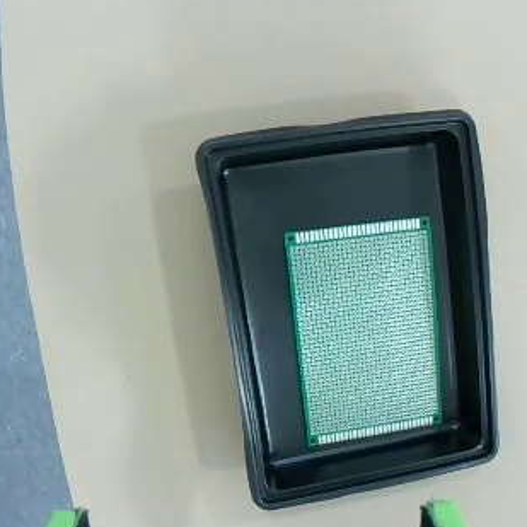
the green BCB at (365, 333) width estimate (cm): 8
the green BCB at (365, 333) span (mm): 117
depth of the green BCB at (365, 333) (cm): 33
